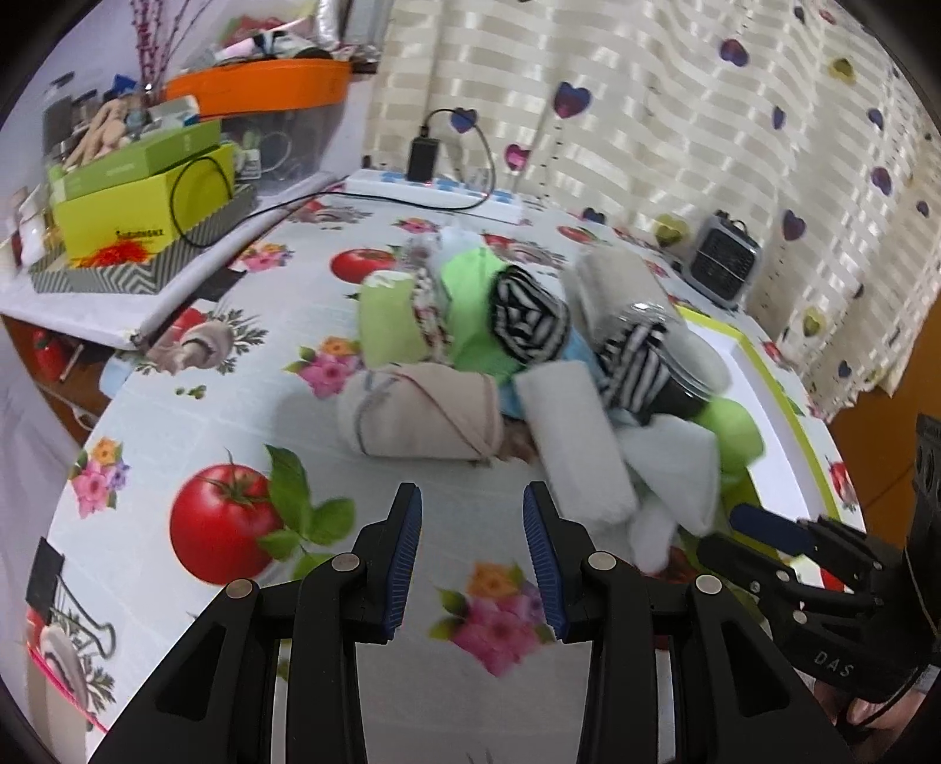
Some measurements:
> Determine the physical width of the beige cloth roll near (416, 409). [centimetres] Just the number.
4.6
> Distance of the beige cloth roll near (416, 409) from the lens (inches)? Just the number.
6.4
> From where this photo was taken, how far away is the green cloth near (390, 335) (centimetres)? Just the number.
21.1
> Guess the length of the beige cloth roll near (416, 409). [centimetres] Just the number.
7.7
